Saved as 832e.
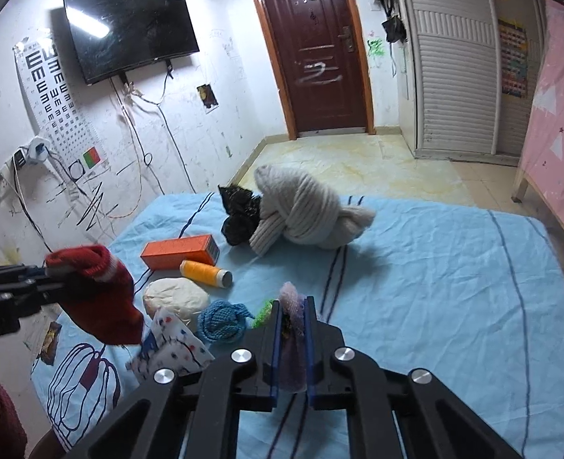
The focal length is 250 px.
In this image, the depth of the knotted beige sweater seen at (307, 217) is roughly 19.2 cm.
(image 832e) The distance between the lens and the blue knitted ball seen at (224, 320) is 16.1 cm.
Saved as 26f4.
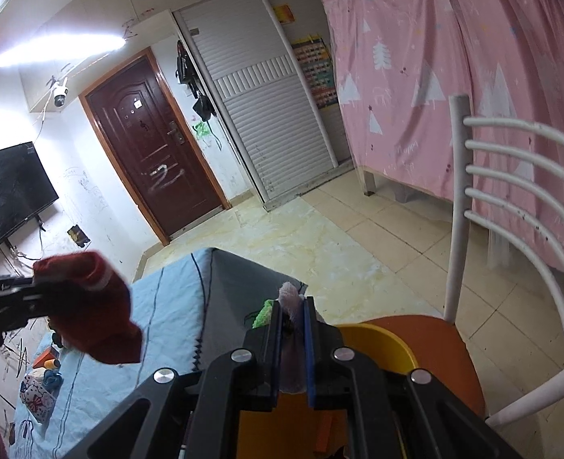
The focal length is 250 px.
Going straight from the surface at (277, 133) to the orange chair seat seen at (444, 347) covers 195.1 cm.
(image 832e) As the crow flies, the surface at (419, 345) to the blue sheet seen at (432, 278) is 6.1 cm.
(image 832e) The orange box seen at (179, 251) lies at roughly 23.7 cm from the camera.
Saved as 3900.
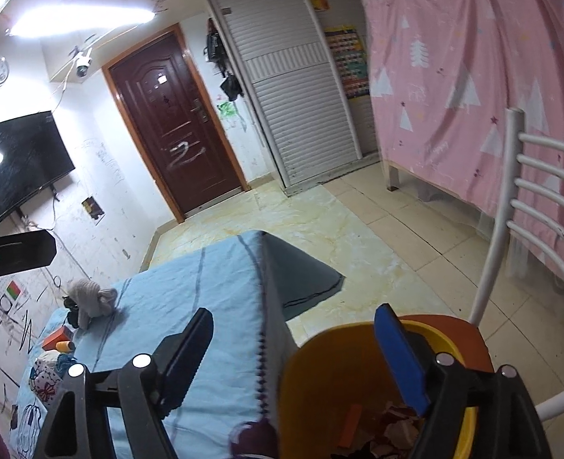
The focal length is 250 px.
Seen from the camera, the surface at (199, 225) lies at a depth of 242.2 cm.
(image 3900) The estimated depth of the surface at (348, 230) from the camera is 152.4 cm.
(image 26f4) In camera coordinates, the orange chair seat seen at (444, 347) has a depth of 37.1 cm.
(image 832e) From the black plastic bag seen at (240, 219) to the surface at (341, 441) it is 20.5 cm.
